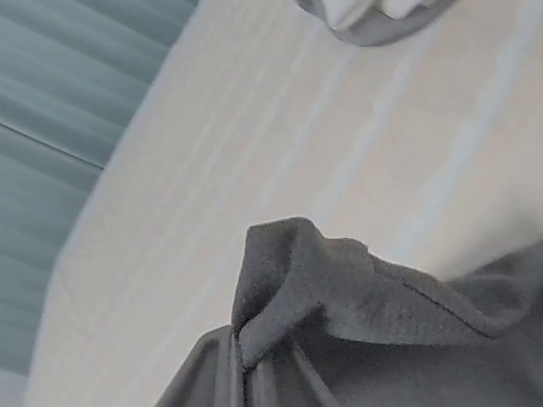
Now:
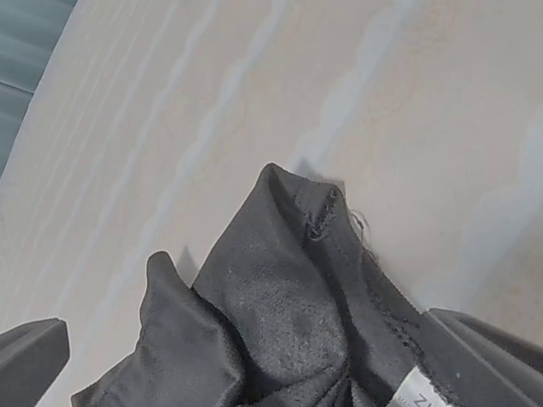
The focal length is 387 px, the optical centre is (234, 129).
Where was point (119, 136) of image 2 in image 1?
[279, 207]
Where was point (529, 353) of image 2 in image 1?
on the gripper
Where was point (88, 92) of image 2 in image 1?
[206, 164]
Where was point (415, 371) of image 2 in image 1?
out of view
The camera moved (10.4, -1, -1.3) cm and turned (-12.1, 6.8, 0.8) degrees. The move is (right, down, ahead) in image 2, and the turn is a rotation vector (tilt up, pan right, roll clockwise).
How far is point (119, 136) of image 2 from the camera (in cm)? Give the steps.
In image 1: (279, 207)
Lens distortion: small
With the camera's turn undone = (279, 207) rotated by (12.1, -6.8, -0.8) degrees = (233, 124)
Shift in x = 233 − 119 = 114 px
Pixels from centre = 233 − 234 = -1 px
Depth = (focal length × move right − pixels from centre × move ahead) / shift = (387 × 10.4 − (-1) × (-1.3)) / 114 = (4024.8 − 1.3) / 114 = 4023.5 / 114 = 35.3 cm
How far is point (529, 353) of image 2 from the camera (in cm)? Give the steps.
In image 1: it moves with the camera, so can't triangulate
Estimated depth ≈ 5.7 cm
